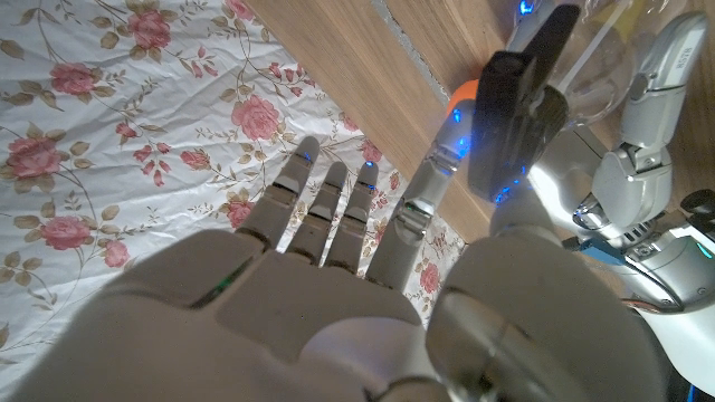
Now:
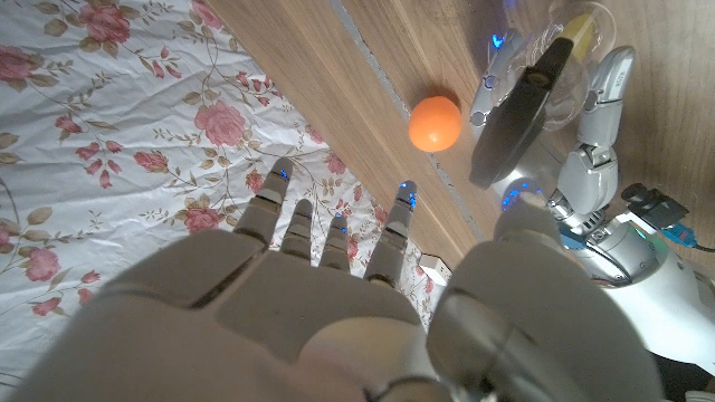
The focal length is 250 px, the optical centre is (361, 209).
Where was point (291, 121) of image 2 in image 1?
[323, 110]
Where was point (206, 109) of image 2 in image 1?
[241, 105]
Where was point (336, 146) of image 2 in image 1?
[371, 134]
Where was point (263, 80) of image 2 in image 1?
[295, 69]
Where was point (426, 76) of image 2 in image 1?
[467, 54]
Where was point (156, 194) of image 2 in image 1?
[201, 190]
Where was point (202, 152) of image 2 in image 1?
[240, 147]
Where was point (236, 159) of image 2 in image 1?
[271, 152]
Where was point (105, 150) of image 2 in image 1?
[156, 151]
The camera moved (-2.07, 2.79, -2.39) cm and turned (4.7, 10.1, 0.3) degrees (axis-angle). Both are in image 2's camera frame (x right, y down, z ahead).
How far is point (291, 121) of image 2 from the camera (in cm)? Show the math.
In image 1: (323, 110)
Lens distortion: small, but non-square pixels can throw off triangulation
Depth by eye ~ 56.7 cm
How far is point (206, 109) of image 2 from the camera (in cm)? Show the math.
In image 1: (241, 105)
Lens distortion: small, but non-square pixels can throw off triangulation
Depth by eye ~ 46.1 cm
